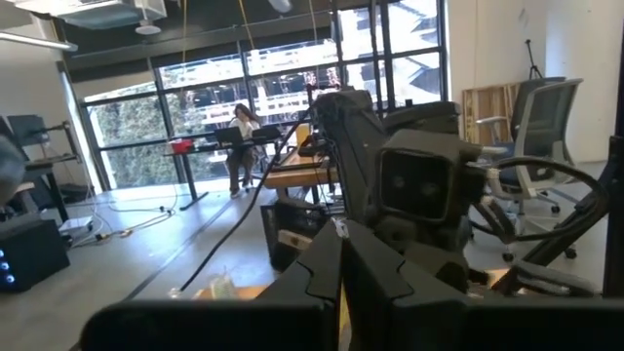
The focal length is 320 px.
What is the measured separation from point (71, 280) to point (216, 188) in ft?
7.198

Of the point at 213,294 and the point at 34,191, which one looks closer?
the point at 213,294

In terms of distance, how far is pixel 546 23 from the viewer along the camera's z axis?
360.7 cm

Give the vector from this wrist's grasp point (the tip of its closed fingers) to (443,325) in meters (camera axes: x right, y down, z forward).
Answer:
(0.007, 0.000, -0.069)

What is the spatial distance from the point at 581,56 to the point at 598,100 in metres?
0.536

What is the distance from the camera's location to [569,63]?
11.312 feet

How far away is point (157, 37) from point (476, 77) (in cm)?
426.7

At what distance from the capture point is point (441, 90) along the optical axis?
13.307 feet

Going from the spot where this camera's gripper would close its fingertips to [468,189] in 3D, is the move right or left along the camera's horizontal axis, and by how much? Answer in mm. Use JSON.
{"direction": "right", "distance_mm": 82}

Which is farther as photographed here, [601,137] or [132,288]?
[601,137]

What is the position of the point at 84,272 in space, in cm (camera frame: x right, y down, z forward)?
(-214.1, 87.6, 291.2)

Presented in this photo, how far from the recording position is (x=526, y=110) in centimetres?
194.7

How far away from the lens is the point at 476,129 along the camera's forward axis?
394.4 cm

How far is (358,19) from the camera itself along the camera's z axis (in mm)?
4063

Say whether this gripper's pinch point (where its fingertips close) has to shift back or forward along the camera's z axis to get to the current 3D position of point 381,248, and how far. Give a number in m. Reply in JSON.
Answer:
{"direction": "back", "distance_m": 0.027}

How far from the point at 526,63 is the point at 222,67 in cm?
385.6

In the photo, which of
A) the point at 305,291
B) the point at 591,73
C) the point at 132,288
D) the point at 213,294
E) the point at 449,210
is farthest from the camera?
the point at 591,73

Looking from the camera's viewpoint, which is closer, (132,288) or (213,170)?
(132,288)

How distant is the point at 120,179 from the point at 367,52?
13.745ft

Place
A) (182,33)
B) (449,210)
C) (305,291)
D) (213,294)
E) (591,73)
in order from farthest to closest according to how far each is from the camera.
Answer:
(182,33), (591,73), (213,294), (449,210), (305,291)

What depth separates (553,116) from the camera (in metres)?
1.999

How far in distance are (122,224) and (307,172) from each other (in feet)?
10.380

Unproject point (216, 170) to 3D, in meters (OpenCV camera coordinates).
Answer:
(-1.430, -0.124, 4.655)

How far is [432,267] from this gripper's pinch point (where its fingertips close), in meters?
0.079

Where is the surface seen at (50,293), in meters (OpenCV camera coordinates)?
(-2.194, 0.960, 2.598)

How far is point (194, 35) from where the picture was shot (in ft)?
14.124

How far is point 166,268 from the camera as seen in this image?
2755 millimetres
